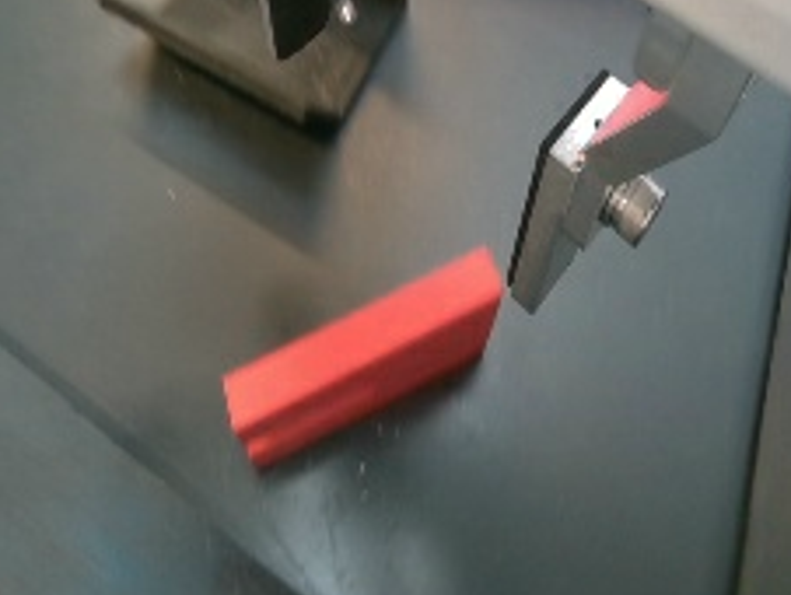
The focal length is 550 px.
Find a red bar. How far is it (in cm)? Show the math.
Position in the image: (432, 327)
Edge pixels: (232, 428), (498, 295)
Apparent size = sqrt((498 - 232)^2 + (428 - 295)^2) = 297 px
Real size ≈ 9.8 cm
Depth = focal length * real size / apparent size = 550 * 9.8 / 297 = 18.1 cm
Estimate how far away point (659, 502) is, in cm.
20.6
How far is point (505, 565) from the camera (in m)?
0.20
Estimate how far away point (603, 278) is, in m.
0.24
